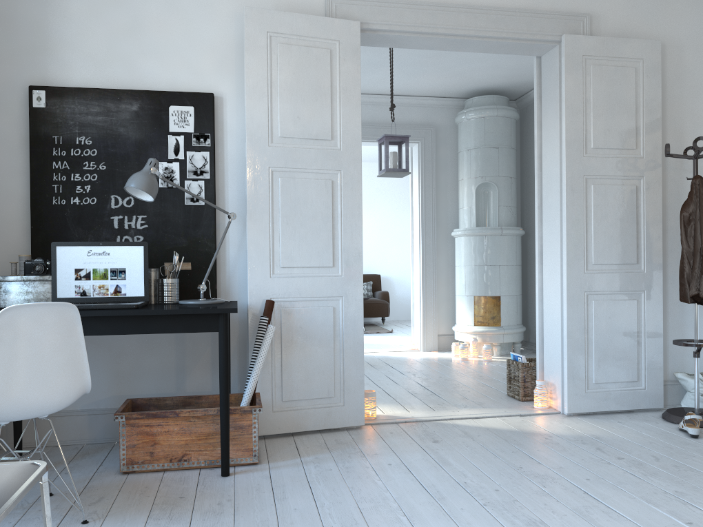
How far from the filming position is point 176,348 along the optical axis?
3.40 m

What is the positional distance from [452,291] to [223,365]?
450 cm

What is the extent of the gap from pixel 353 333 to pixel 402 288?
744 cm

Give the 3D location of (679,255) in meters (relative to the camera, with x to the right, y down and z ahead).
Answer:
(2.14, -0.05, 3.99)

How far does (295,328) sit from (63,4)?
7.05ft

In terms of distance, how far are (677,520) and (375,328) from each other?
284 inches

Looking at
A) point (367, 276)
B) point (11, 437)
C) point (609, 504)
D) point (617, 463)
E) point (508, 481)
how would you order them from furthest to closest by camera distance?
1. point (367, 276)
2. point (11, 437)
3. point (617, 463)
4. point (508, 481)
5. point (609, 504)

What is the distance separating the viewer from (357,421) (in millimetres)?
3500

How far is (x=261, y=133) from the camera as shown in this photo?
334 centimetres

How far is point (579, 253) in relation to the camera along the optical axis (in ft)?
12.3

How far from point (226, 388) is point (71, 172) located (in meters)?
1.49

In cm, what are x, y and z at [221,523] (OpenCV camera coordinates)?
(-47, 95, 222)

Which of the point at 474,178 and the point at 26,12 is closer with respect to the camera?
the point at 26,12

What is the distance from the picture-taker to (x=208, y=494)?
2.51 metres

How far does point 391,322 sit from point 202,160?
24.7 ft

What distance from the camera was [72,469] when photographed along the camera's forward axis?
285 centimetres

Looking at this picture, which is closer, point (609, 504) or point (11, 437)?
point (609, 504)

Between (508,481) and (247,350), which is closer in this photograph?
(508,481)

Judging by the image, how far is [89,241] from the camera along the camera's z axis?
10.7 feet

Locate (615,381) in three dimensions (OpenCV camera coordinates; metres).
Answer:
(1.65, 0.74, 3.80)

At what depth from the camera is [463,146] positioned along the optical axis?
6.56 metres

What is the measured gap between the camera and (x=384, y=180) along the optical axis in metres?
10.8

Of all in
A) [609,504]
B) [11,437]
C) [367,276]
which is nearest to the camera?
[609,504]
